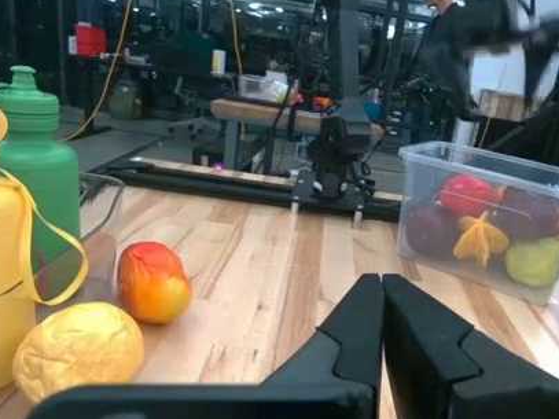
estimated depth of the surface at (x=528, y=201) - 49.1 centimeters.
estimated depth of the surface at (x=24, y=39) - 464.0 centimeters.
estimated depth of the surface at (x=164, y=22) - 443.9 centimeters.
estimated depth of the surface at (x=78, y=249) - 34.0 centimeters.
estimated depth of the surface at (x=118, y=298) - 46.1 centimeters.
